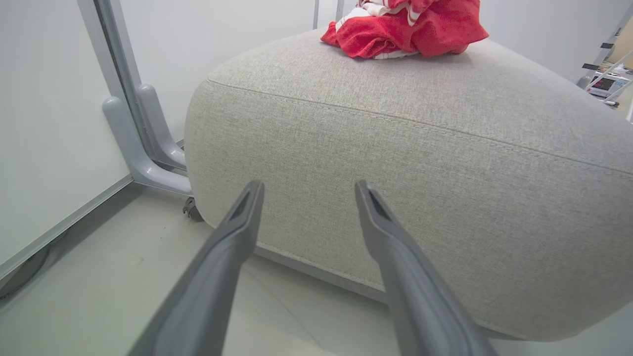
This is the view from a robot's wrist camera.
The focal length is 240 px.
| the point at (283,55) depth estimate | 30.4 cm |
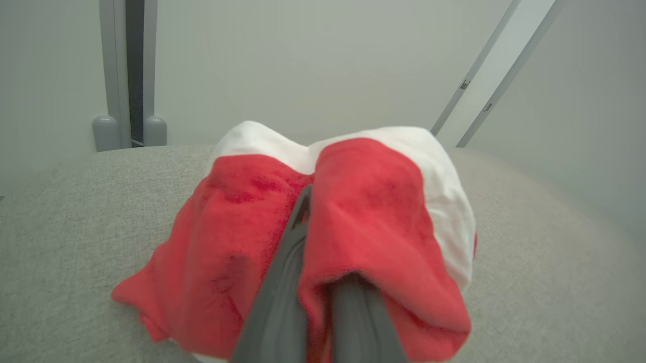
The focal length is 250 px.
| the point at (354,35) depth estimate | 59.6 cm |
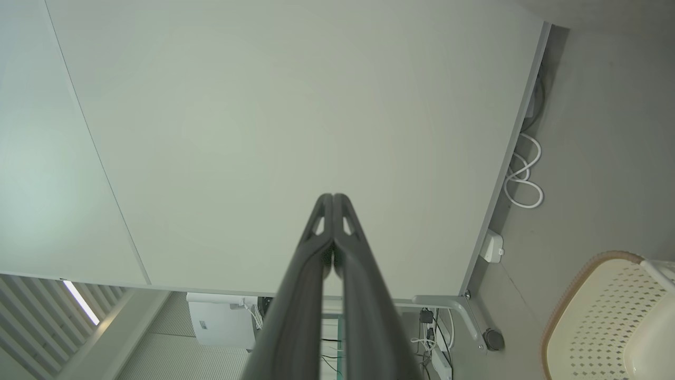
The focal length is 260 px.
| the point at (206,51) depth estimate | 59.2 cm |
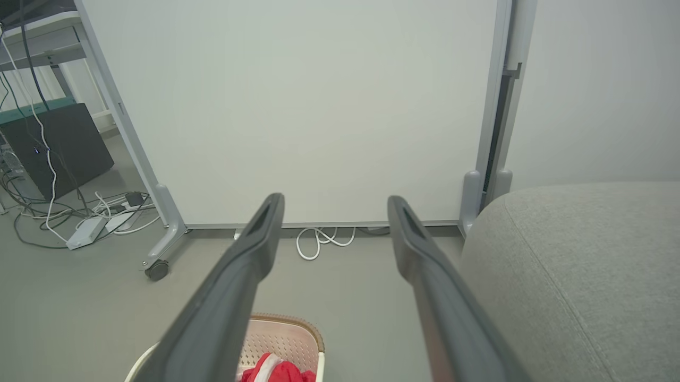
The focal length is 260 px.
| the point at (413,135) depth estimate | 66.7 cm |
